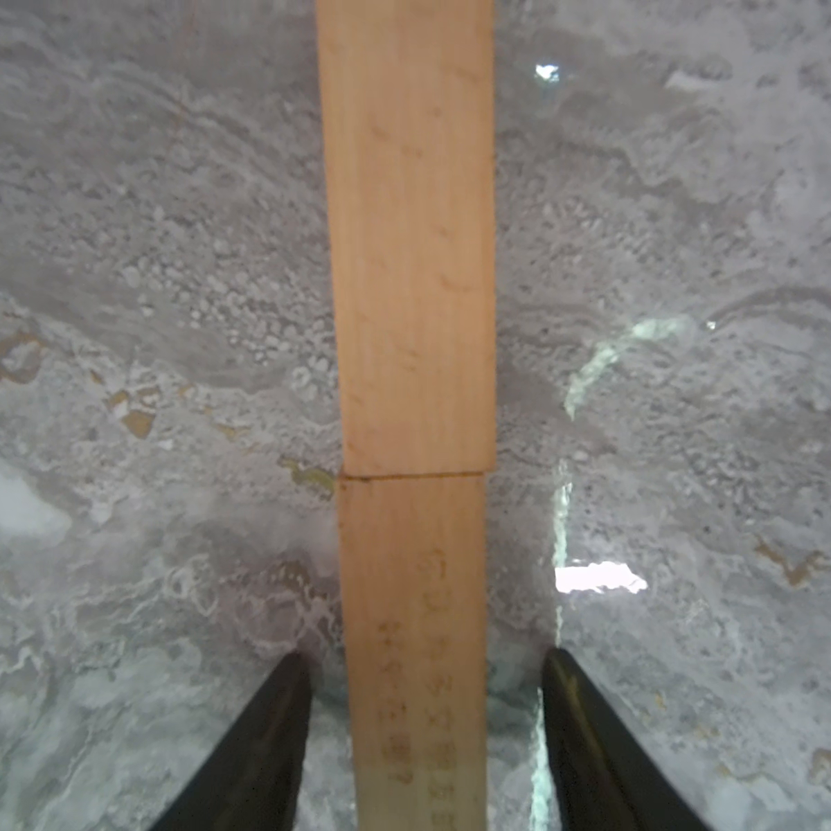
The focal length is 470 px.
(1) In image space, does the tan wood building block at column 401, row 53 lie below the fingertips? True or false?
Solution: False.
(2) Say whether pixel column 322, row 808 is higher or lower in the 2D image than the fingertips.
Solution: Lower.
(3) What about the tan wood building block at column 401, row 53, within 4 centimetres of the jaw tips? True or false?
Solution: False.
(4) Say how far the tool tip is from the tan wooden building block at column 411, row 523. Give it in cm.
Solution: 3.8 centimetres.
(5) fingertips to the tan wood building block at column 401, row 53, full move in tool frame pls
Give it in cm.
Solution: 0.3 centimetres to the left, 10.0 centimetres up, 1.5 centimetres forward.
